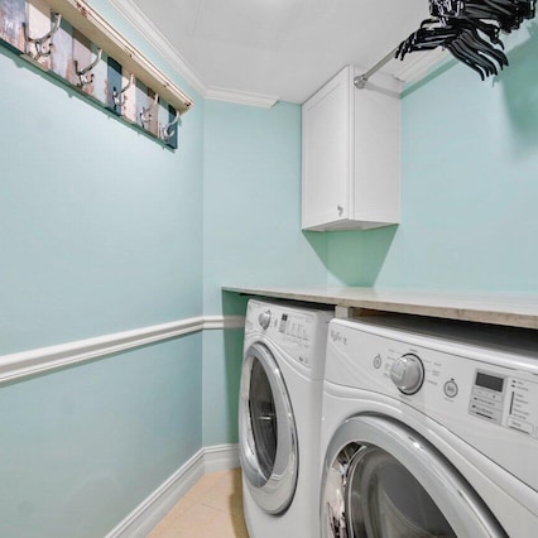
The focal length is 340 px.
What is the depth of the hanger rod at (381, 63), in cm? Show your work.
Edges: (355, 87), (396, 48)
True size ≈ 27.8 cm
Size in the image = √((396 − 355)² + (87 − 48)²) = 57 px
Depth = focal length × true size ÷ size in the image = 340 × 27.8 ÷ 57 = 165.8 cm
